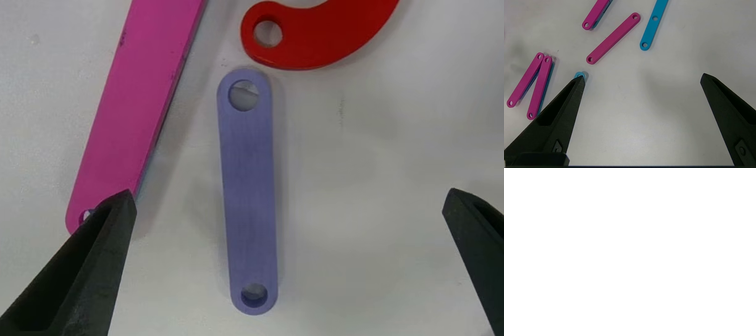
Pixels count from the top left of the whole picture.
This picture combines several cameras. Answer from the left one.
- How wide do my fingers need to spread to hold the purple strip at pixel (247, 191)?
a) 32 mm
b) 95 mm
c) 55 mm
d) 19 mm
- d
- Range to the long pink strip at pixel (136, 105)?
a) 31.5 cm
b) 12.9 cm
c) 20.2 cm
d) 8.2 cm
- b
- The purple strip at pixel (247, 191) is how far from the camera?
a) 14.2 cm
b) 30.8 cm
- a
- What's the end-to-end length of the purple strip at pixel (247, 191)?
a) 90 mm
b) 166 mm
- a
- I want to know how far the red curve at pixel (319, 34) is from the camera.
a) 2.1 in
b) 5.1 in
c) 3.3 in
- b
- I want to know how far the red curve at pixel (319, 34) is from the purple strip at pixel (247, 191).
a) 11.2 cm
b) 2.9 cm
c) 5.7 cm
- c
